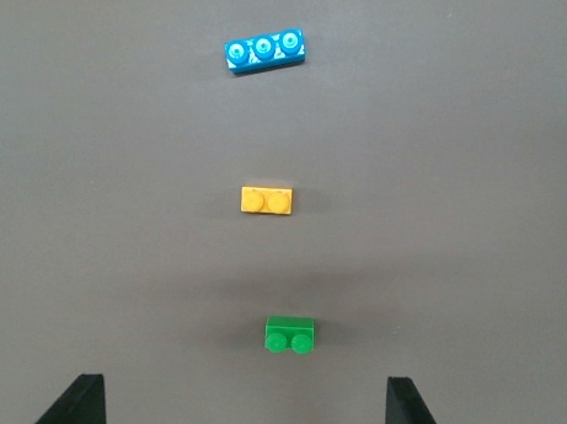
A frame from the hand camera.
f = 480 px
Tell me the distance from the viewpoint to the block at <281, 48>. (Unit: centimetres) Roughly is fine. 57 centimetres
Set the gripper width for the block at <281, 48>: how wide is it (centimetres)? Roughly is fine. 4 centimetres
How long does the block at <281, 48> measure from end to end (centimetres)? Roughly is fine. 9 centimetres
